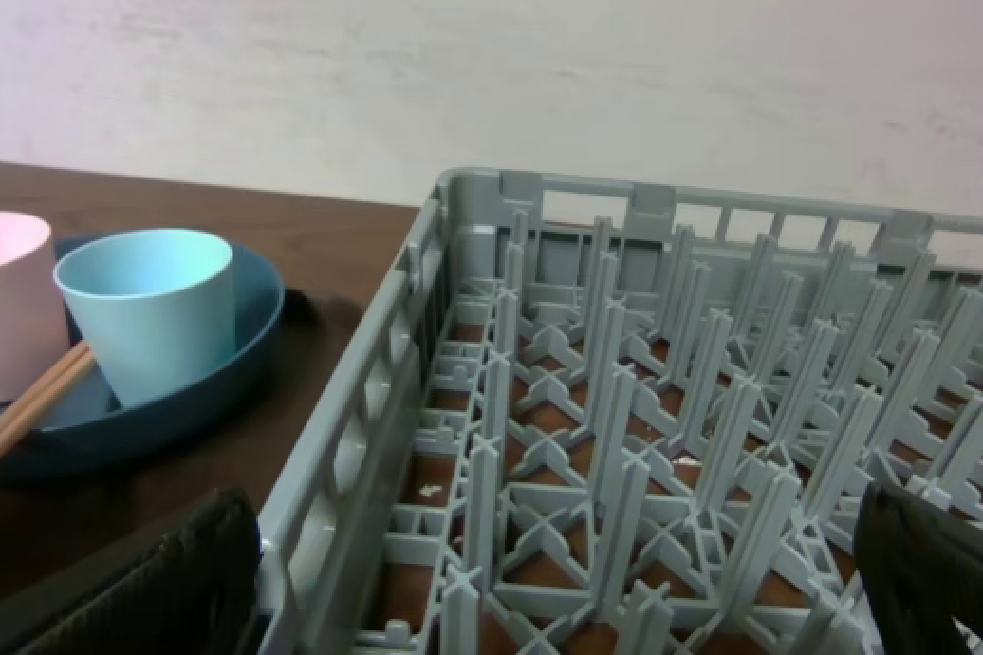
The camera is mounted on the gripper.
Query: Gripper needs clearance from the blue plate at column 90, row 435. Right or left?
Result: right
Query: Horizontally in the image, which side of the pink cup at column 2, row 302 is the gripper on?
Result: right
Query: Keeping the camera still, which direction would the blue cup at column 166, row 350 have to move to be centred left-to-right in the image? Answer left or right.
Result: right
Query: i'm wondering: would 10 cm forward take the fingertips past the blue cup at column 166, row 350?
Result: no
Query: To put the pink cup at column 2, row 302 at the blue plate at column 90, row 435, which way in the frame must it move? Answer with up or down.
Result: down
